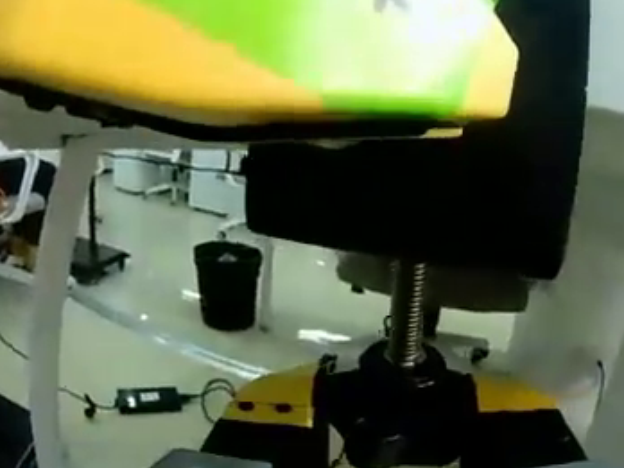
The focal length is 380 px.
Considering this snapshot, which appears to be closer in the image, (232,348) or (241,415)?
(241,415)

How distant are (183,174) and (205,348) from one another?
242.2 cm

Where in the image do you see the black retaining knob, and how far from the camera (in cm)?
(398, 415), 8.8 cm

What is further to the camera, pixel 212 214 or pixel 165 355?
pixel 212 214

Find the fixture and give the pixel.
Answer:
(434, 178)

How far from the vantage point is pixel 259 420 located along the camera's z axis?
83 millimetres

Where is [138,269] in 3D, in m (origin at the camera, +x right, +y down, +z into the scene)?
(-0.901, 0.202, 1.814)

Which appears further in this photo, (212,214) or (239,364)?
(212,214)

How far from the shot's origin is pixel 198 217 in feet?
10.055

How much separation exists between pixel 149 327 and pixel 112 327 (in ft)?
0.495

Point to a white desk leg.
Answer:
(60, 278)

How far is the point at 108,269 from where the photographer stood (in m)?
1.754

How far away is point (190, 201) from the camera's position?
326.9 cm

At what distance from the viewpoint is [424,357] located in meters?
0.093

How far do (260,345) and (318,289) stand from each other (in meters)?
0.619

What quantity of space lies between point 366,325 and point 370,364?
146.9cm

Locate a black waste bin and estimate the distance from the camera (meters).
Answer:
[228,282], 1.361 meters

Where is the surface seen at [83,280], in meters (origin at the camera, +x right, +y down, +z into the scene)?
(-1.073, 0.242, 1.523)

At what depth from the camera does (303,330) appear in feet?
4.703

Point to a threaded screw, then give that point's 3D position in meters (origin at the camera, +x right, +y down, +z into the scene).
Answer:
(411, 300), at (0.023, 0.016, 0.086)

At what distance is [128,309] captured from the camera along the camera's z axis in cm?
140.5

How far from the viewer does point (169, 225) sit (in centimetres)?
272.5
